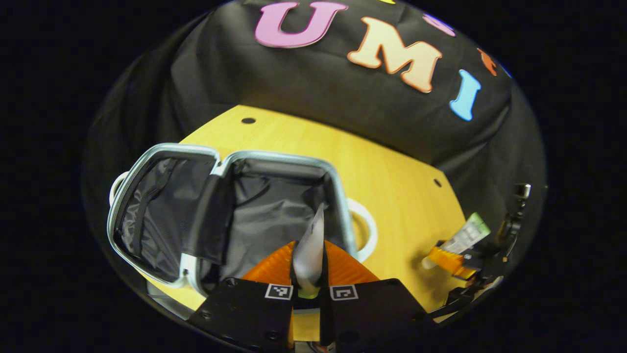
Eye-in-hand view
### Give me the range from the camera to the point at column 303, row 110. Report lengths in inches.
22.1

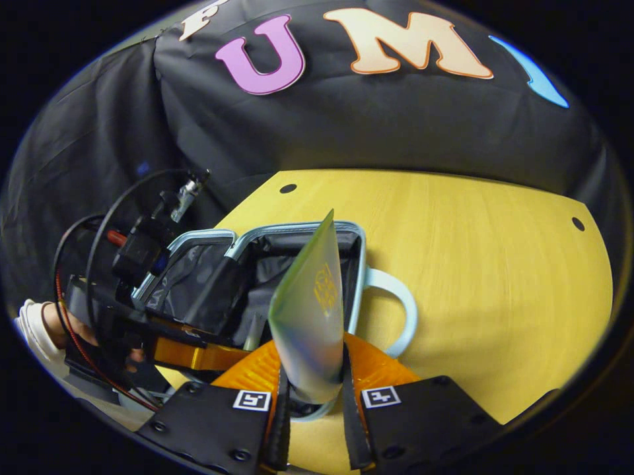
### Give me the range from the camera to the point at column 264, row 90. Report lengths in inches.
18.2

